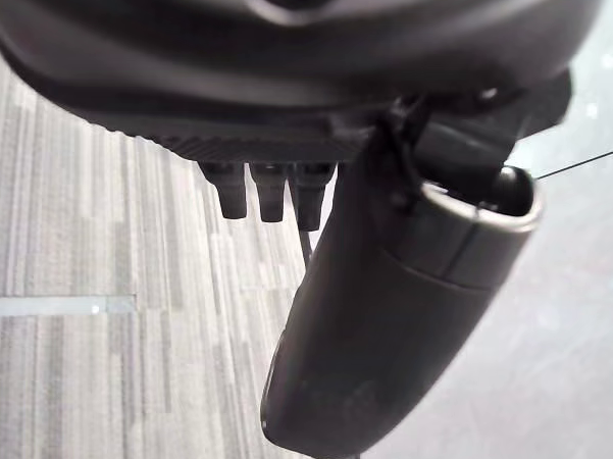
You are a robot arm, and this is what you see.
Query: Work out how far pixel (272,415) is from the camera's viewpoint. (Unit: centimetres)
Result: 9.6 centimetres
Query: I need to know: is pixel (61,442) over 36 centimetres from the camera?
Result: Yes
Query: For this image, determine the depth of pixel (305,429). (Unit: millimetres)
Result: 87 millimetres
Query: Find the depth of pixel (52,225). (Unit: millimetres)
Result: 643 millimetres
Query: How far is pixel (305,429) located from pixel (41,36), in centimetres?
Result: 11.0 centimetres
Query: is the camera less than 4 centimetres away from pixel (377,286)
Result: No
